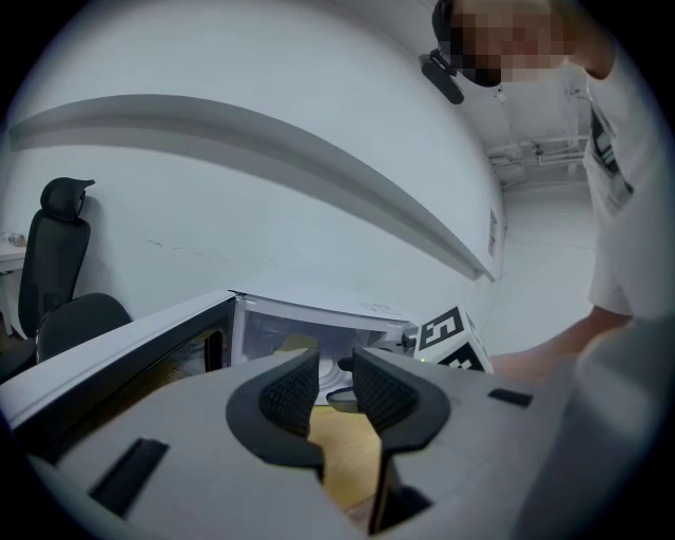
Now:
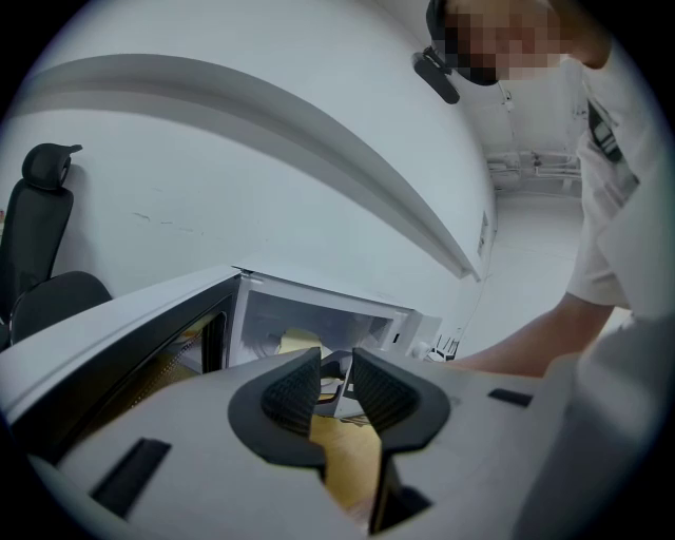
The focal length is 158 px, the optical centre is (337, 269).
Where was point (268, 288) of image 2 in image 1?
[262, 308]
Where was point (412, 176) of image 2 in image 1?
[410, 183]
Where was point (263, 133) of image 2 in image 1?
[259, 158]
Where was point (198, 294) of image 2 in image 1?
[194, 317]
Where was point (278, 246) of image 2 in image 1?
[282, 263]
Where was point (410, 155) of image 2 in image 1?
[405, 162]
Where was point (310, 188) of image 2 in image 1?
[309, 205]
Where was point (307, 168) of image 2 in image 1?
[304, 187]
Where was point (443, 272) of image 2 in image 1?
[454, 276]
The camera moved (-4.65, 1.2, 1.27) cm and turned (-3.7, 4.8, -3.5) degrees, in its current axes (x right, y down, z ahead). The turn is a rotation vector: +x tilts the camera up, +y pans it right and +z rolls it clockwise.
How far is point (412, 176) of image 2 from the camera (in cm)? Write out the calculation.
Match in image 1: (410, 183)
Lens distortion: too large to triangulate
Estimated depth: about 68.3 cm
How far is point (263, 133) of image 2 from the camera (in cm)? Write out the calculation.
Match in image 1: (259, 158)
Lens distortion: too large to triangulate
Estimated depth: about 46.5 cm
